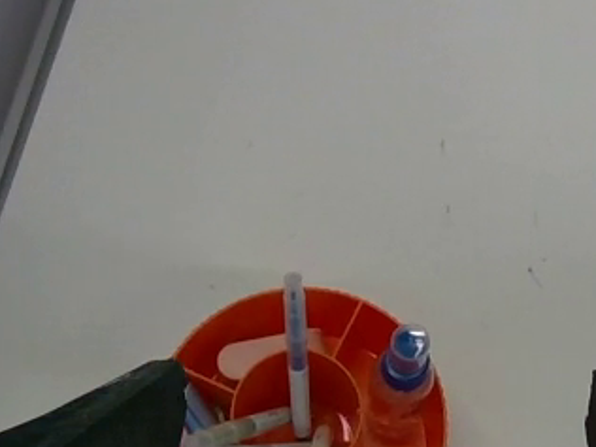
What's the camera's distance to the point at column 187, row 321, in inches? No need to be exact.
Roughly 20 in.
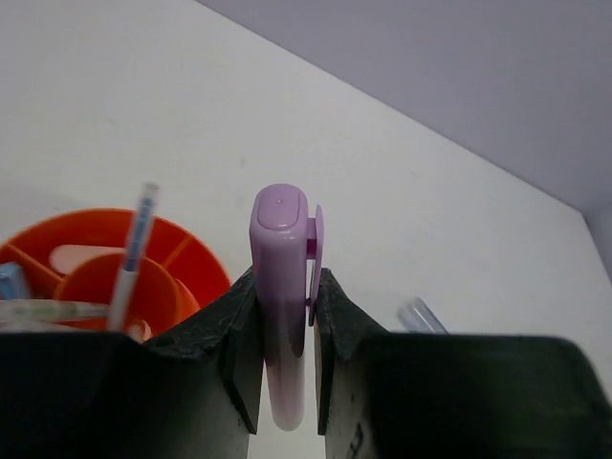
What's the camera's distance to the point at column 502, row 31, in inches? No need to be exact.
Roughly 21 in.
